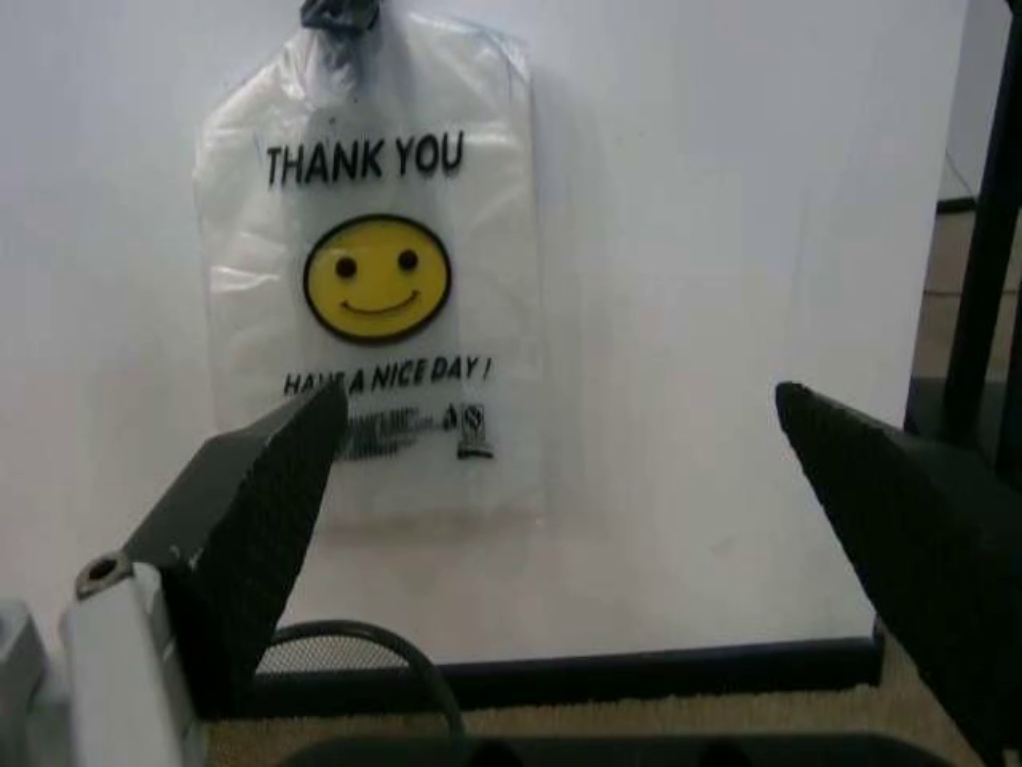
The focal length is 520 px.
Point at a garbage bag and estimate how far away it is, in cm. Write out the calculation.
Position in the image: (376, 288)
Endpoints: (204, 273), (539, 255)
Size in pixels = √((539 − 204)² + (273 − 255)²) = 335 px
Physical size ≈ 31.6 cm
Depth = focal length × physical size / size in pixels = 520 × 31.6 / 335 = 49.1 cm
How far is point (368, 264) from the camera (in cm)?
47.6
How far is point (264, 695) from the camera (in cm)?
64.3
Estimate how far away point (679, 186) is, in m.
0.472
